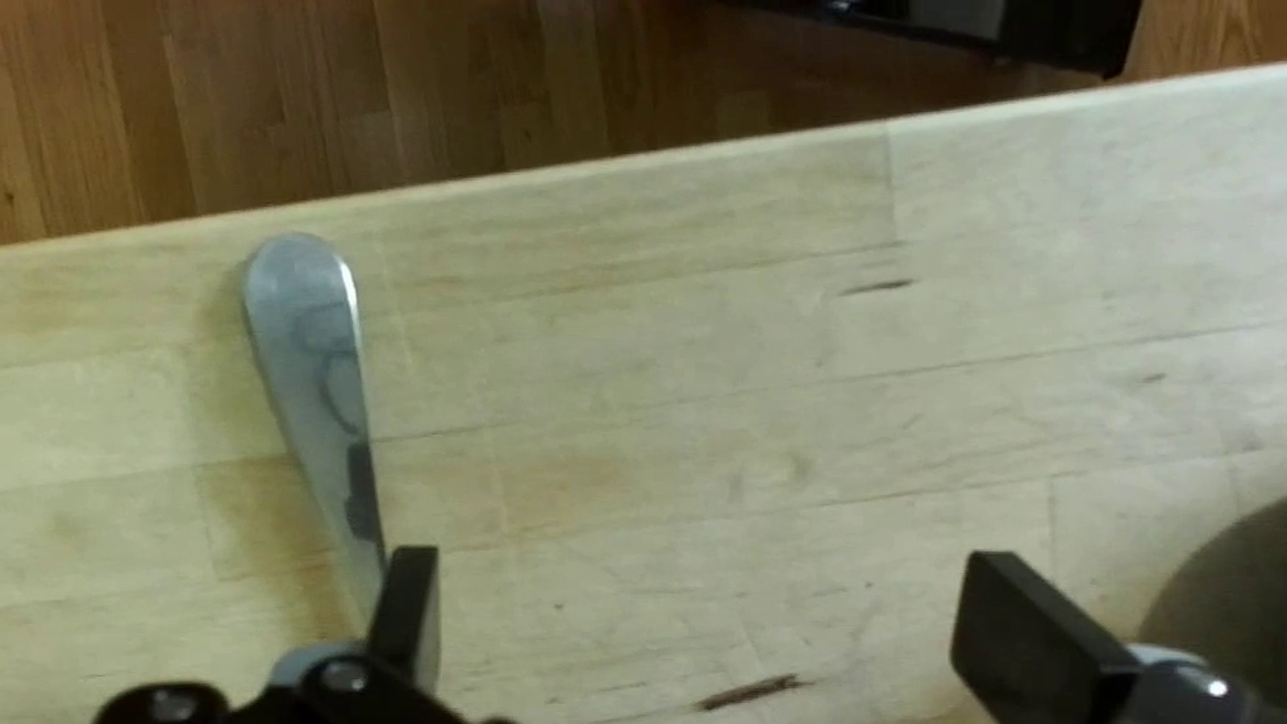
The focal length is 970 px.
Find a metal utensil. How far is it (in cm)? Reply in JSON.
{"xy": [298, 287], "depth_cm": 17.5}
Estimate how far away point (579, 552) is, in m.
0.188
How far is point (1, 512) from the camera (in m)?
0.188
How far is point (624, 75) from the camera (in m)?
1.024
